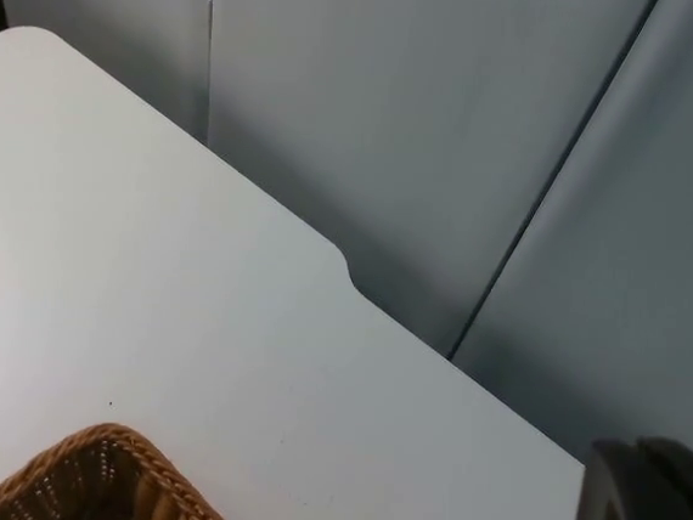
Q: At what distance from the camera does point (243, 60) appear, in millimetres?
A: 795 mm.
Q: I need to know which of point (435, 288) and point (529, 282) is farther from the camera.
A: Point (435, 288).
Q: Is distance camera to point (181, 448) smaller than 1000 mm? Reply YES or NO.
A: YES.
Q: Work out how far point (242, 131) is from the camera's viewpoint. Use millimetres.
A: 865 mm.
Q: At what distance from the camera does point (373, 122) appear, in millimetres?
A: 700 mm.
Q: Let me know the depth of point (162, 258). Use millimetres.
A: 735 mm.
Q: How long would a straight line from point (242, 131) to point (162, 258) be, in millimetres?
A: 205 mm.
